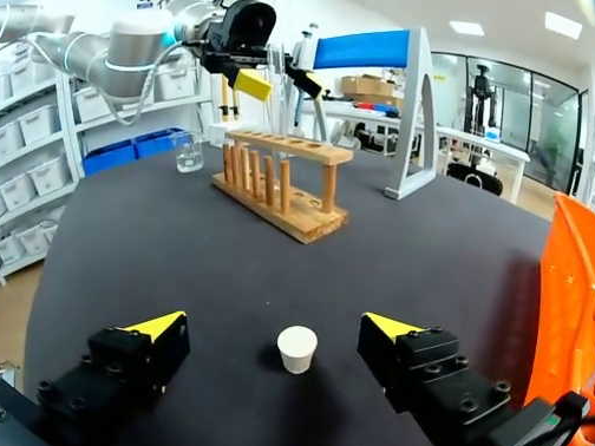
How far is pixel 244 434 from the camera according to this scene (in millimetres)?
91

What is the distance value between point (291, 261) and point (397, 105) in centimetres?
332.3

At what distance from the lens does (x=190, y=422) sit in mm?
93

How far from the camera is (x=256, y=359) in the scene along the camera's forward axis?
0.136 metres

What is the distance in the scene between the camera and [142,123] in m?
1.847

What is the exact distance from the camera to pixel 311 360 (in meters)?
0.136

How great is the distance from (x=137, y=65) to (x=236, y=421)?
18.36 inches

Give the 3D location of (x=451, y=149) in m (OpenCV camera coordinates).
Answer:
(2.200, -1.041, 2.934)

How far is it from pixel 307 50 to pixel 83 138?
2199 millimetres

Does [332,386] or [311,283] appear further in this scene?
[311,283]

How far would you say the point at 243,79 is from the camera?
0.738ft

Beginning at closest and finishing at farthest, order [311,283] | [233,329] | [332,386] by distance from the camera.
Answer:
[332,386]
[233,329]
[311,283]

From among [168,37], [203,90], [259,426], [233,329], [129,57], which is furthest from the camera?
[203,90]

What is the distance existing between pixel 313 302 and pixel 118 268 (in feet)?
0.648

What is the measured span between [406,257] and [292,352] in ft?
0.513

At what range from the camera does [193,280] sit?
0.199m

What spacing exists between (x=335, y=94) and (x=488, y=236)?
11.660 ft

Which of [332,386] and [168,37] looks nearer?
[332,386]

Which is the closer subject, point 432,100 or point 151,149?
point 432,100

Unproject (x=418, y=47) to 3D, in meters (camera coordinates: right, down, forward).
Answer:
(0.184, -0.255, 0.266)

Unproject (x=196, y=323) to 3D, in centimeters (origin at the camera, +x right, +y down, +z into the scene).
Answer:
(-7.1, 7.3, 15.8)

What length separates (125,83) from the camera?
11.56 inches

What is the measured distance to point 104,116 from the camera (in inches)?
47.97
